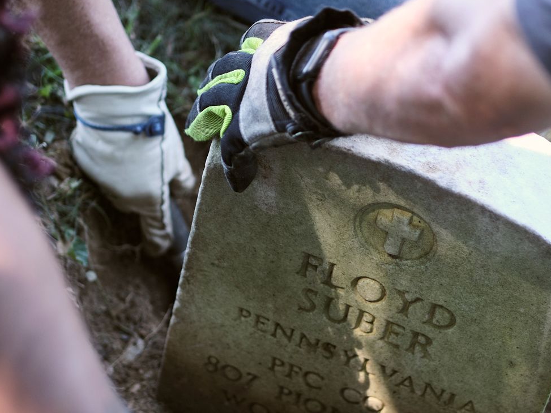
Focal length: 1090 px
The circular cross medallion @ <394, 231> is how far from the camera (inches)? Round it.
30 in
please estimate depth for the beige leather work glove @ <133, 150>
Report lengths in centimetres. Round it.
90 cm
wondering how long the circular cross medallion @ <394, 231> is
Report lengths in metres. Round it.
0.06 m
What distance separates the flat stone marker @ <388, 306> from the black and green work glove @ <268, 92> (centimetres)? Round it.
20 cm
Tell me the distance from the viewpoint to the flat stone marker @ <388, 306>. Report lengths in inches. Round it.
32 in
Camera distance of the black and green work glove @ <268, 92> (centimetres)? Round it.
69 cm
